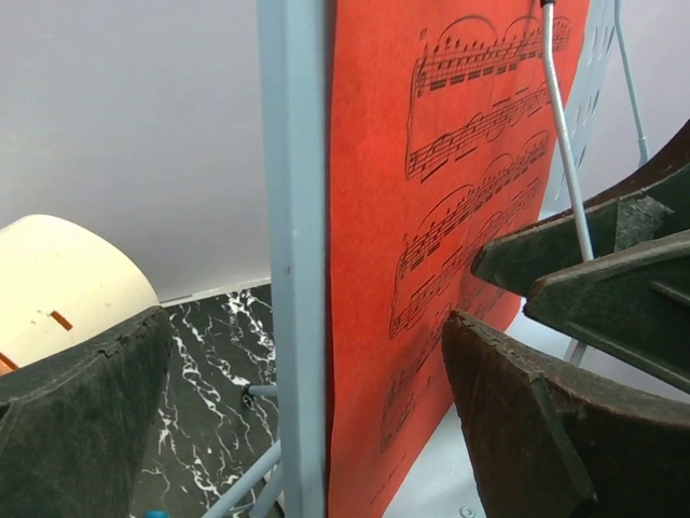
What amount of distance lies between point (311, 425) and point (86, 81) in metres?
0.530

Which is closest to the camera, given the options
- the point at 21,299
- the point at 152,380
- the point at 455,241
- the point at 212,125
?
the point at 152,380

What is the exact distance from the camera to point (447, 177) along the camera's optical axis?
131 mm

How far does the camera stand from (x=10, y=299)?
0.386m

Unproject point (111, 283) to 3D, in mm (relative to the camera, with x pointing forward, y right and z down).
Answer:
(459, -238, 25)

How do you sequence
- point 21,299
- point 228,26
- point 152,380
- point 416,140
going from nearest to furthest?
1. point 416,140
2. point 152,380
3. point 21,299
4. point 228,26

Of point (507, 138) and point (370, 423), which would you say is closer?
point (370, 423)

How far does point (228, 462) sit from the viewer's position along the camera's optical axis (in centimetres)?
61.1

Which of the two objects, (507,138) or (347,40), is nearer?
(347,40)

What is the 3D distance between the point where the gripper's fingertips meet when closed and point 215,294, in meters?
0.710

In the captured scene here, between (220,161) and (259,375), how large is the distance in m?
0.336

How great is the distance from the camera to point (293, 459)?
109 mm

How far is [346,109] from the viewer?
0.272 feet

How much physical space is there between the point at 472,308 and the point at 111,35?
0.494 meters

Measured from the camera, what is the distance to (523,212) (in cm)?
22.3

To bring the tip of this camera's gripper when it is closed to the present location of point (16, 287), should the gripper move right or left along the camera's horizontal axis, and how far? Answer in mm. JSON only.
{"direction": "left", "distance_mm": 283}

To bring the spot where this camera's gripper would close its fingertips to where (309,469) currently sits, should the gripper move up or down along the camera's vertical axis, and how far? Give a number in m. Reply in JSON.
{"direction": "down", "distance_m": 0.032}

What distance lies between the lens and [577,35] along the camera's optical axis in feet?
0.698

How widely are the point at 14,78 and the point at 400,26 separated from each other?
518 millimetres

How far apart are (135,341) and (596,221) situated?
0.159 metres

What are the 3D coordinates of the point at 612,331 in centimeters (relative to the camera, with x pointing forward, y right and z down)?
(13.8, 7.7, 2.1)

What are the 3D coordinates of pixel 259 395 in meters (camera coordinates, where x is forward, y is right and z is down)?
(0.706, -0.132, 0.209)

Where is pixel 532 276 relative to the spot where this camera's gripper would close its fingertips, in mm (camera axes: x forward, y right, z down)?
(26, 81, -13)

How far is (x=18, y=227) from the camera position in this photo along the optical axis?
46.3cm

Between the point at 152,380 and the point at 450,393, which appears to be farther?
the point at 450,393

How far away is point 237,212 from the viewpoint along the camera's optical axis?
29.74 inches

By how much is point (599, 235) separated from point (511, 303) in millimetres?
88
